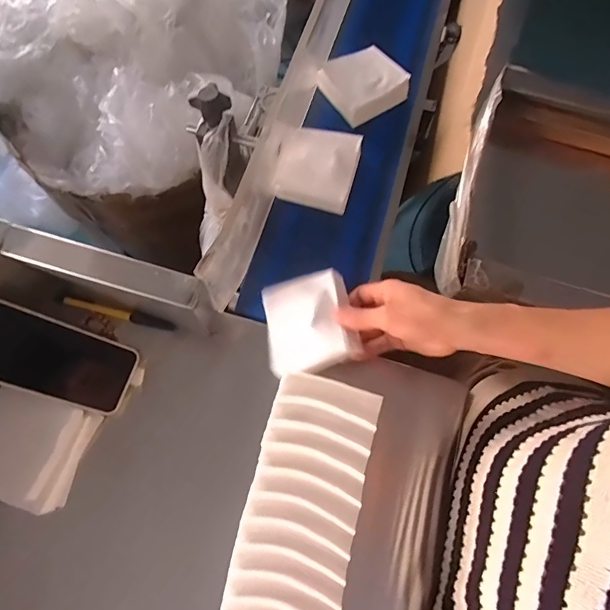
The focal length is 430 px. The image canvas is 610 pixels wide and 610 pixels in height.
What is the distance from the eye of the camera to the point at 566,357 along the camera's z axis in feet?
1.27

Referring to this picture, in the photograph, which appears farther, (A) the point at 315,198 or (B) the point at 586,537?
(A) the point at 315,198

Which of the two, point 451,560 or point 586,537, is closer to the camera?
point 586,537

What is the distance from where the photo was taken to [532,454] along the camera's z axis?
326 mm

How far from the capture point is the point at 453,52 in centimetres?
69.4

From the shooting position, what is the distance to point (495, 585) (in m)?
0.31

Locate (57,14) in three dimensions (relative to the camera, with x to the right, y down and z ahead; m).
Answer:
(-0.461, -0.540, 0.798)

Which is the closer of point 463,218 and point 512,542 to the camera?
point 512,542

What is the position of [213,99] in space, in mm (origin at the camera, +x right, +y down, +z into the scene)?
(-101, -228, 475)

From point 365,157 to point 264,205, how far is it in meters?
0.16

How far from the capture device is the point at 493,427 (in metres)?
0.42

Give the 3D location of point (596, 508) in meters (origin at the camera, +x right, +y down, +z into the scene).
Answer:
(0.162, 0.113, 0.238)

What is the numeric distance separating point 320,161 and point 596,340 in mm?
358

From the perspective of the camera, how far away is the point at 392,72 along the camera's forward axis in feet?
1.97

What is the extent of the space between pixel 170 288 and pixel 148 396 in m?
0.20

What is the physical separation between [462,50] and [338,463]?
0.65 metres

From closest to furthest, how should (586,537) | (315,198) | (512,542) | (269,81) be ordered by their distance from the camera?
(586,537) → (512,542) → (315,198) → (269,81)

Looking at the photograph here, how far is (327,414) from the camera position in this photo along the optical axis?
0.39 meters

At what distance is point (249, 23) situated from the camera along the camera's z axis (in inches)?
34.60

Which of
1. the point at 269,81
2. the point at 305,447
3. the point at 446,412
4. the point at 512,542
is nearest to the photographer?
the point at 512,542

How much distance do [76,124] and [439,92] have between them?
0.74m

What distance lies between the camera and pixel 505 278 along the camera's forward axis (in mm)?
447

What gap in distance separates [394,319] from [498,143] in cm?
37.5
